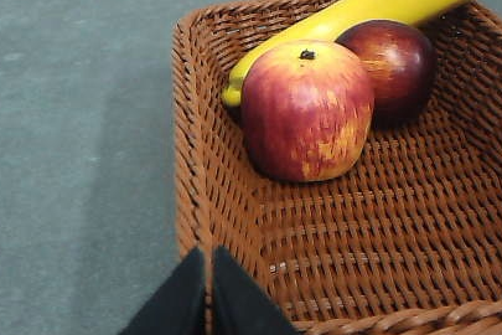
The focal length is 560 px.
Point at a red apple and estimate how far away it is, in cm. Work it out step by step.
Location: (308, 91)
Edge pixels: (301, 182), (311, 41)
Size in the image = sqrt((311 - 301)^2 + (182 - 41)^2) = 141 px
Actual size: about 7.4 cm
Distance = focal length * actual size / size in the image = 560 * 7.4 / 141 = 29.4 cm
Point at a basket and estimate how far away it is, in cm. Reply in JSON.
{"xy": [443, 257], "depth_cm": 25.5}
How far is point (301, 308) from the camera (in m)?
0.240
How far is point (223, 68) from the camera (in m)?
0.385
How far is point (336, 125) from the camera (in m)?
0.273
